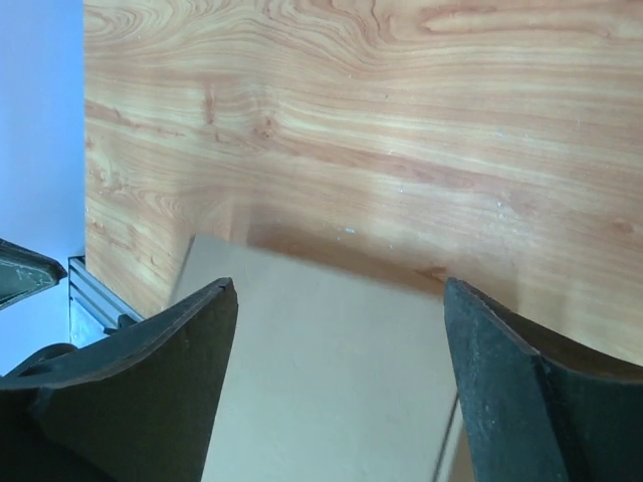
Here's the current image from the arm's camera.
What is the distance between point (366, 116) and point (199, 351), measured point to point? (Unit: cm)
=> About 23.4 centimeters.
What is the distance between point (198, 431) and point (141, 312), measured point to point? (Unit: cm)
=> About 52.4 centimeters.
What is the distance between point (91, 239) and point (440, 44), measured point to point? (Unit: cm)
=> About 61.0 centimeters.
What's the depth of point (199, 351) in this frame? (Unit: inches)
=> The depth is 4.5 inches.
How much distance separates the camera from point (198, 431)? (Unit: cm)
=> 11.4 centimeters or so.
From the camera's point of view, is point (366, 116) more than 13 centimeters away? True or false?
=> true
